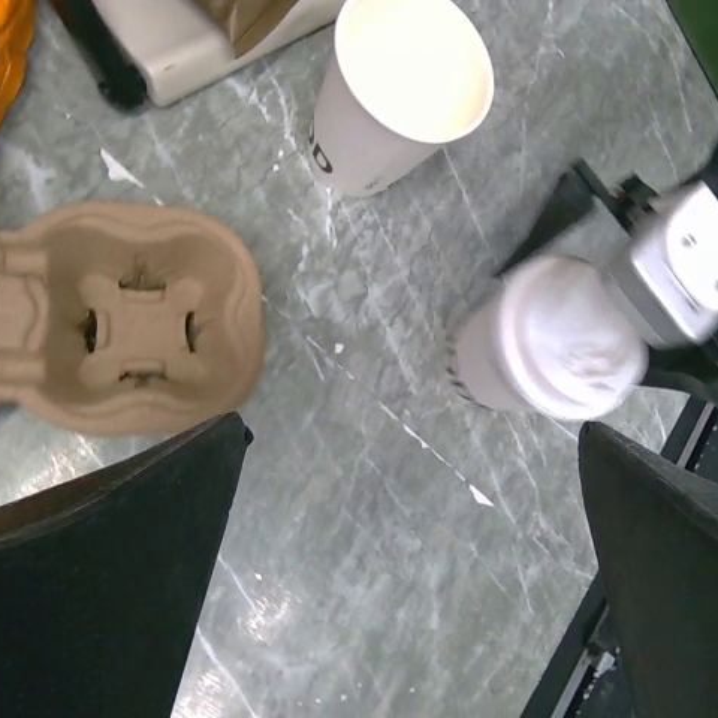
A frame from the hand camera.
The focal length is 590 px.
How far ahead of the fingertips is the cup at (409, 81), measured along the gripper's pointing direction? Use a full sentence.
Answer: The fingertips would come level with the cup at (409, 81) after a forward move of 229 mm.
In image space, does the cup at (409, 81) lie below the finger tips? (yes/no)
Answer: No.
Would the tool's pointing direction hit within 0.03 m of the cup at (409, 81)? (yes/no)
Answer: yes
